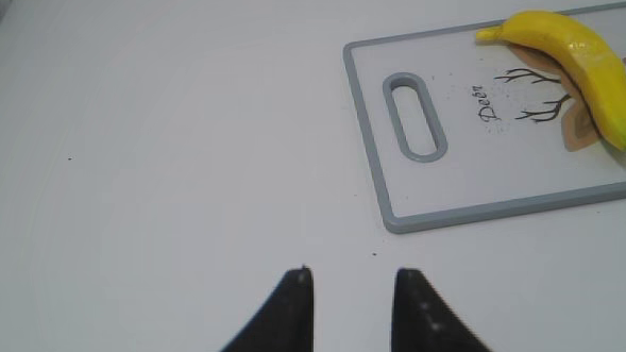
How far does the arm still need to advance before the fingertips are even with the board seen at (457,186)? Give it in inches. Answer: 11.1
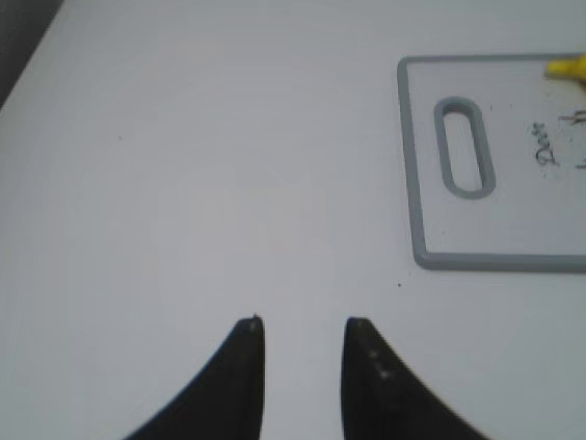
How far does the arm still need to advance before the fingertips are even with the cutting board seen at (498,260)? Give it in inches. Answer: 9.3
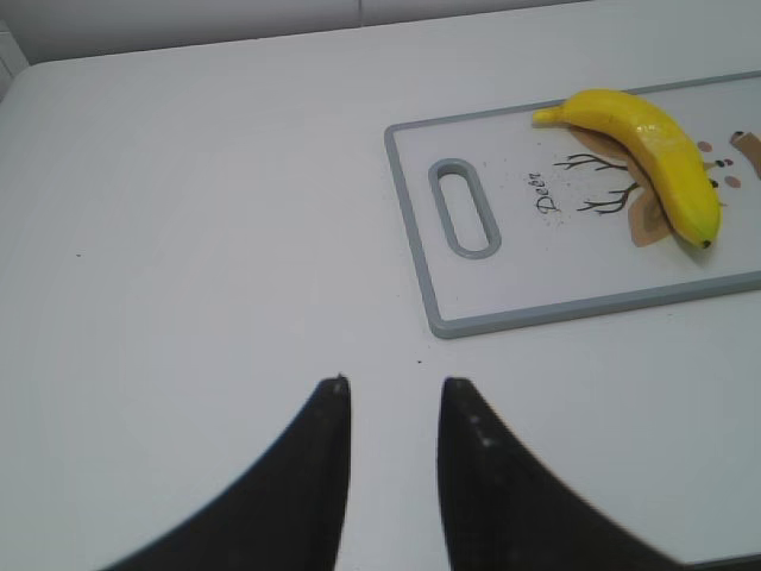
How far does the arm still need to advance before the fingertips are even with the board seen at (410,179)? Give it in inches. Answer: 15.1
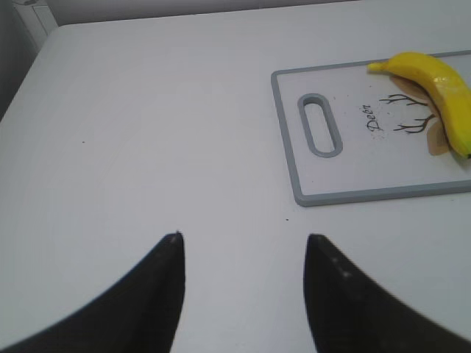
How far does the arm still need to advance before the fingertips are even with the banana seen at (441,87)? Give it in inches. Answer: 13.5
